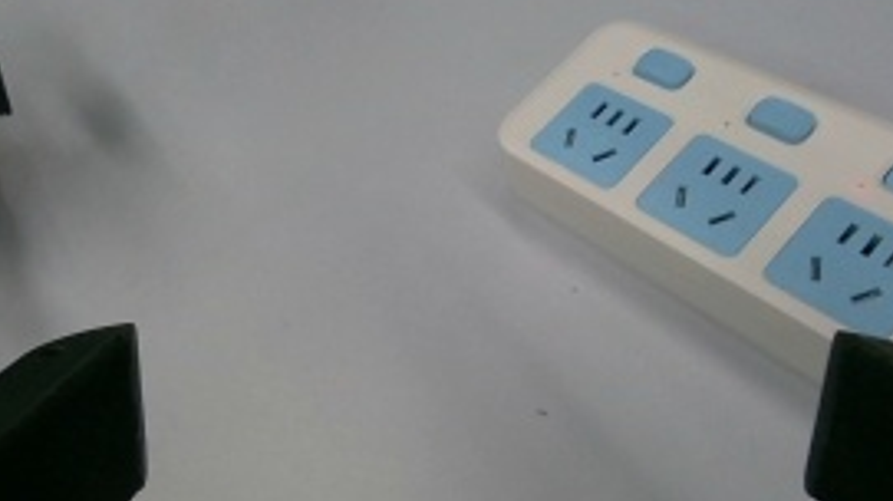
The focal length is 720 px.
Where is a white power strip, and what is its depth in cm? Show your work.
Pixel: (812, 222)
Endpoints: (755, 341), (849, 109)
Span in the image = √((849 - 755)² + (341 - 109)²) = 250 px
Physical span ≈ 7.5 cm
Depth = focal length × physical span / span in the image = 720 × 7.5 / 250 = 21.6 cm
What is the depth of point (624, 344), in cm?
22.6
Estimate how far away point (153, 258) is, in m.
0.30
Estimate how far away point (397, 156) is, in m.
0.29
